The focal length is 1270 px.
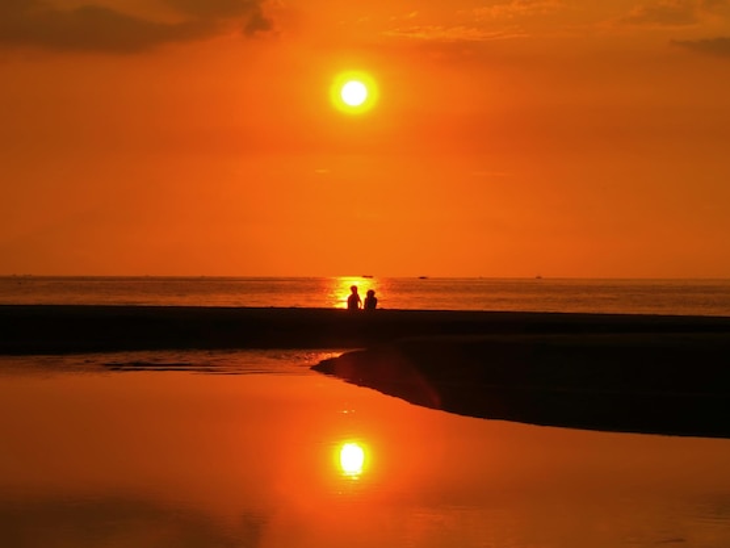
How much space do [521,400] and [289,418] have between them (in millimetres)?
6292

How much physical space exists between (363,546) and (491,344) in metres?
23.1

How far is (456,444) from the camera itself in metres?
24.2

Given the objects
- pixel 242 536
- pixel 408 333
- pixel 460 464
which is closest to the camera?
pixel 242 536

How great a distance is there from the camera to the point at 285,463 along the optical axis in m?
21.8

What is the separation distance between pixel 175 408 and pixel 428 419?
6025 mm

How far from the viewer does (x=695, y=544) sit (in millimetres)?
15534

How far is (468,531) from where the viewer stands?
53.7ft

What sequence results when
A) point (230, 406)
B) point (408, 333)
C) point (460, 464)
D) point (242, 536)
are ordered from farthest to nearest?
point (408, 333), point (230, 406), point (460, 464), point (242, 536)

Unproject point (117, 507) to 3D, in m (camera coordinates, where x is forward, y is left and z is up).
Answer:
(17.65, 3.43, -3.23)

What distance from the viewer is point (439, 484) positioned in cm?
1989

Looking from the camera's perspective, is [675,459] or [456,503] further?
[675,459]

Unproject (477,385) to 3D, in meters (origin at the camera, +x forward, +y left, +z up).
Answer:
(34.08, -3.00, -2.99)

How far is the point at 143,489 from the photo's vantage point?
19073 millimetres

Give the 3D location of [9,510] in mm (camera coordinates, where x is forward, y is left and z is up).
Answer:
(17437, 4854, -3231)

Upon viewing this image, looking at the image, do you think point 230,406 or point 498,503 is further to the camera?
point 230,406

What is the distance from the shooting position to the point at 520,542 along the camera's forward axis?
51.9 ft

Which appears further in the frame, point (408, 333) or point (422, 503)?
point (408, 333)

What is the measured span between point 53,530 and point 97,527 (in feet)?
1.83

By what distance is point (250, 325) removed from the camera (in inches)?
2433

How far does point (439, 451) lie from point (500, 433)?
2.82m

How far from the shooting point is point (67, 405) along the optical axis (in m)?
29.9

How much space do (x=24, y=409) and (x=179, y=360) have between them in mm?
16472
